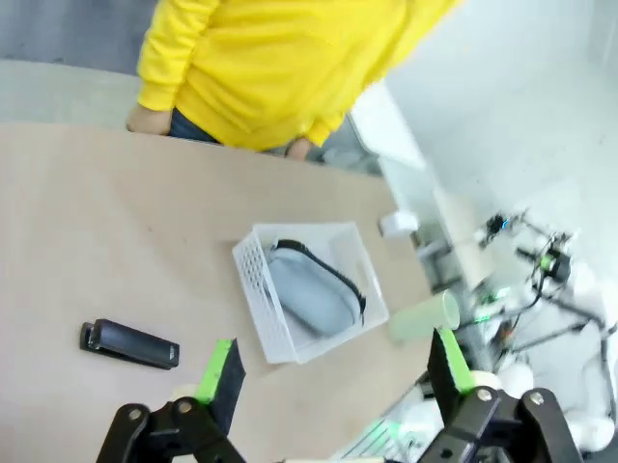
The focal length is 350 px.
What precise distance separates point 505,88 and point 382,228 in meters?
2.57

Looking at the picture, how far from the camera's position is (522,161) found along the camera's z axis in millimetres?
2617

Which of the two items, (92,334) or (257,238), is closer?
(92,334)

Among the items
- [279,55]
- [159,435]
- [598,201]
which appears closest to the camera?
[159,435]

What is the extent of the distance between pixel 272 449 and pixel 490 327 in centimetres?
162.4

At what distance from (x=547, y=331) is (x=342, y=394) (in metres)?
2.19

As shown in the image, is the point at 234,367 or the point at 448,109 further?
the point at 448,109

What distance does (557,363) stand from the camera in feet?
6.59

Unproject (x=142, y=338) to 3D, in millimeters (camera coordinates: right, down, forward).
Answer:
(-183, 111, 346)

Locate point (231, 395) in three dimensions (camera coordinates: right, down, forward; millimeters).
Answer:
(-29, 58, 118)

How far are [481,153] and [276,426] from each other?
10.040 feet

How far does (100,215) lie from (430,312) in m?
0.66

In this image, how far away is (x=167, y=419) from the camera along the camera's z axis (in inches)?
3.57

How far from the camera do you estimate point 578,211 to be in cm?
225.9

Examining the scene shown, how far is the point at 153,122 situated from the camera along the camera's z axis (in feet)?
1.78

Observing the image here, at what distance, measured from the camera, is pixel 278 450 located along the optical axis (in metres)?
0.46

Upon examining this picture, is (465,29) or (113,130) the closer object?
(113,130)

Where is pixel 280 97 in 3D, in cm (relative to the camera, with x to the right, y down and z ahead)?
(-5.2, -25.1, 59.7)

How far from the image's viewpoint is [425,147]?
321.0 cm

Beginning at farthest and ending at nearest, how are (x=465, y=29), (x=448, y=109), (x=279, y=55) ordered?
(x=448, y=109) > (x=465, y=29) > (x=279, y=55)

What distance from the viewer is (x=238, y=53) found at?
0.52 meters

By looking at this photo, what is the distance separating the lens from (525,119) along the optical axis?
259.7 cm

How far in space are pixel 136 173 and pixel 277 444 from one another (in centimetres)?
45.7
